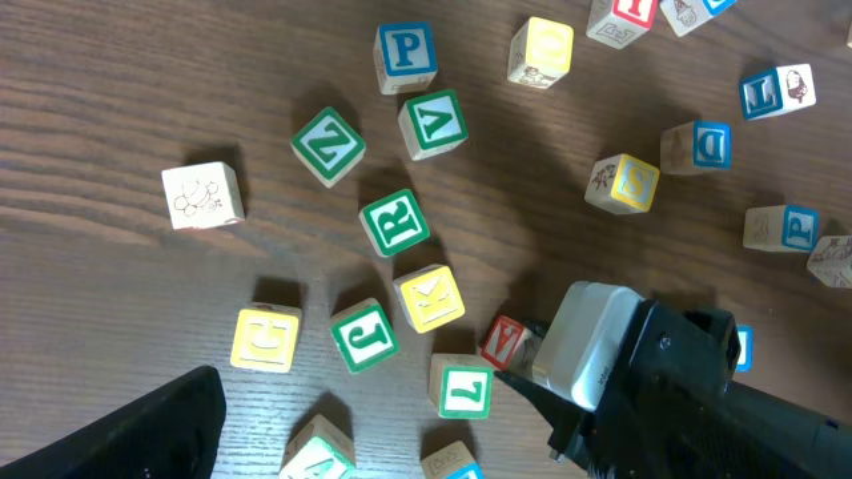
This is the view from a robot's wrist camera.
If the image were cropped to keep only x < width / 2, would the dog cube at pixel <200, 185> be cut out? no
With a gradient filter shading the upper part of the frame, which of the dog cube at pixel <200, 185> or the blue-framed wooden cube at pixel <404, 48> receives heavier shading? the blue-framed wooden cube
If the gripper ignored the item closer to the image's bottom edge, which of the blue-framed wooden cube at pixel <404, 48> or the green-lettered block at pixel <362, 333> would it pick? the blue-framed wooden cube
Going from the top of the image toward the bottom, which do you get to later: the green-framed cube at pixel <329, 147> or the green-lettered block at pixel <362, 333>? the green-lettered block
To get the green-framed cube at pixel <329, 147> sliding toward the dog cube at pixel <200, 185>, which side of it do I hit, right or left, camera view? right
